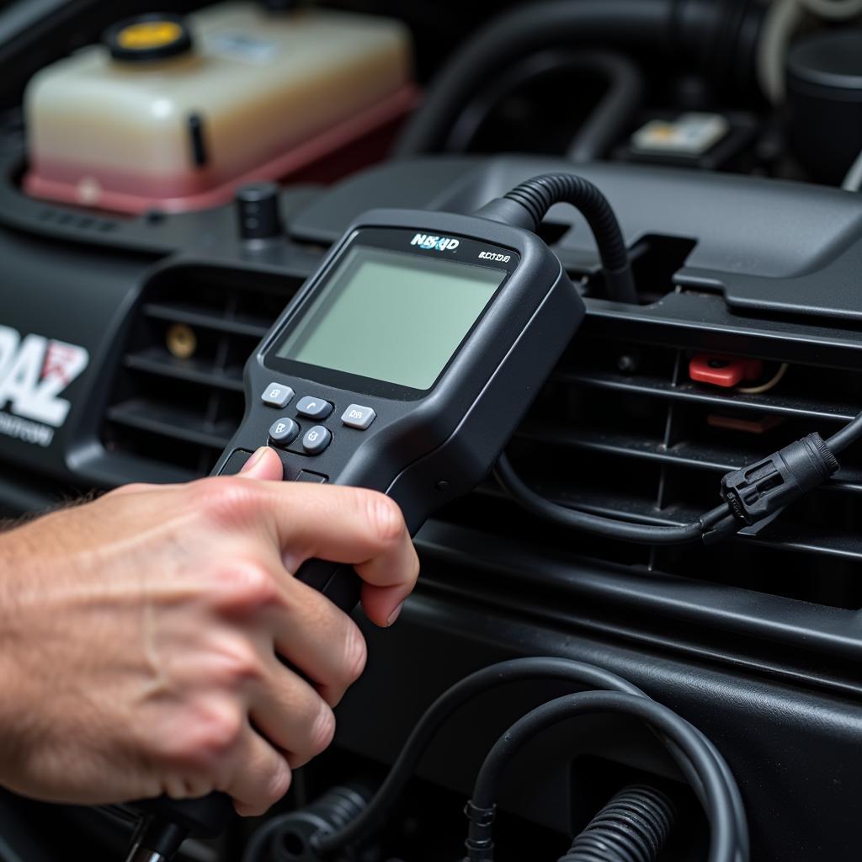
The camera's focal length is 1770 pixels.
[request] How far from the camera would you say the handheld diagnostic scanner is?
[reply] Approx. 80.3 cm.
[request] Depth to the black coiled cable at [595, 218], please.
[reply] Approx. 83.1 cm.
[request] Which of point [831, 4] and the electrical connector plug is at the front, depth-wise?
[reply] The electrical connector plug.
